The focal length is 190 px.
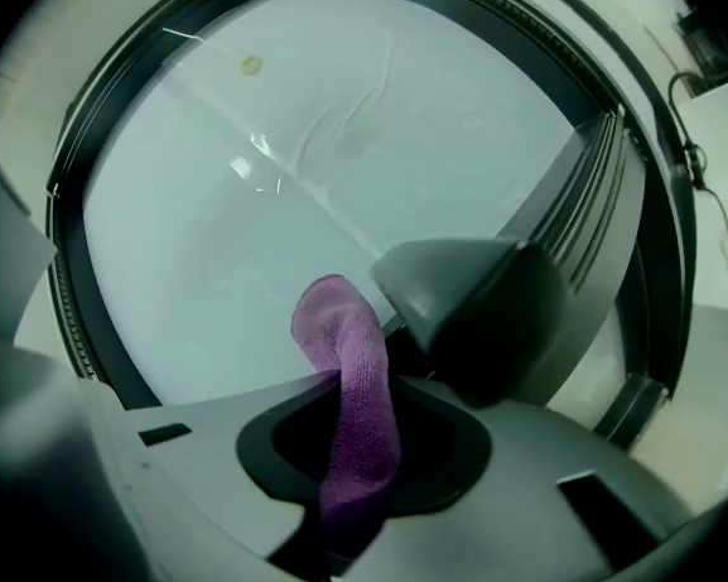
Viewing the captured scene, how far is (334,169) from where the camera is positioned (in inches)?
6.14

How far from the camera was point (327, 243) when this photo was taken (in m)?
0.17

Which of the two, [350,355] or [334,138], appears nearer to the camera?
[350,355]

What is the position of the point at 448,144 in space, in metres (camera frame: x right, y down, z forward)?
(0.084, -0.147, 0.150)

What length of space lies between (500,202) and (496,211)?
12mm

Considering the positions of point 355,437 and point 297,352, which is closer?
point 355,437

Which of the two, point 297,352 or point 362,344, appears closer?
point 362,344

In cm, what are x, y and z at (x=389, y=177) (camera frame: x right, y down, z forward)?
(2.2, -10.4, 15.6)

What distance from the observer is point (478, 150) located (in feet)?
0.49

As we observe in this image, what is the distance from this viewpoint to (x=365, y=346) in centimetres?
10.1

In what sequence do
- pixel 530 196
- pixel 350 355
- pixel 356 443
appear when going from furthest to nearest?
pixel 530 196 → pixel 350 355 → pixel 356 443

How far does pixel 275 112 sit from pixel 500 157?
0.25 metres

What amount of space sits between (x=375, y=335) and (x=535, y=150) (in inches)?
11.16

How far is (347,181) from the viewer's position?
6.20 inches

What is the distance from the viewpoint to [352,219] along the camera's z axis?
0.16 m

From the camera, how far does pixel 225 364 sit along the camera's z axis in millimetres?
183

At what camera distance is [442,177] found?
0.508ft

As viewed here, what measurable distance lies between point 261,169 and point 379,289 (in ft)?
0.54

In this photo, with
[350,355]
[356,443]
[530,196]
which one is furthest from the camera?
[530,196]

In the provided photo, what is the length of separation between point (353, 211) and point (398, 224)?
0.135 feet

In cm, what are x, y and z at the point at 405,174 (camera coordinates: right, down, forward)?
(3.8, -10.7, 15.6)

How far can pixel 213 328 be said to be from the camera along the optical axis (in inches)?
7.02
